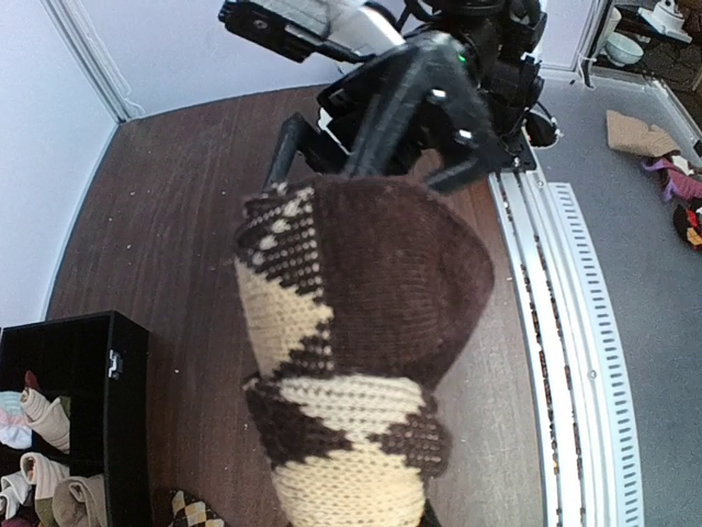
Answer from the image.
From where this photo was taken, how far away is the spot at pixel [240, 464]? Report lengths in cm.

That's 35.1 cm.

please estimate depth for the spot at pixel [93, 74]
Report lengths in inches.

That's 22.2 in.

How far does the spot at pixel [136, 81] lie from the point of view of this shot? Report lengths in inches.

Roughly 24.9 in.

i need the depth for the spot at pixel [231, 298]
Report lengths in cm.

44.0 cm, roughly.

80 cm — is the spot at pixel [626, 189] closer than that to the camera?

yes

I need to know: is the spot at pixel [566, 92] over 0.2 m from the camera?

yes

